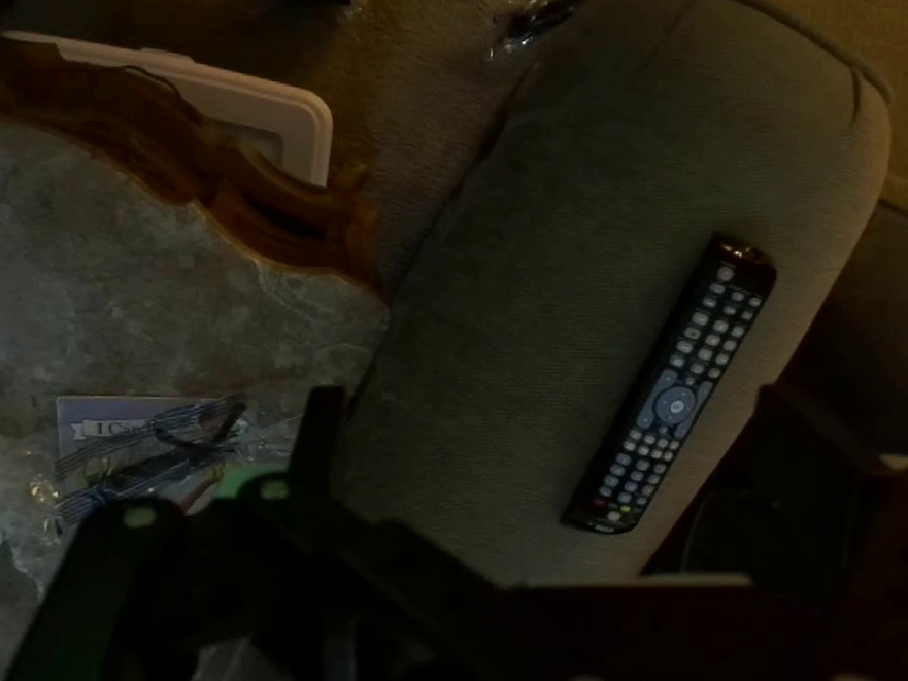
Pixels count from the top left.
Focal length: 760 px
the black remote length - 20.6 centimetres
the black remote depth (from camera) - 44.4 centimetres
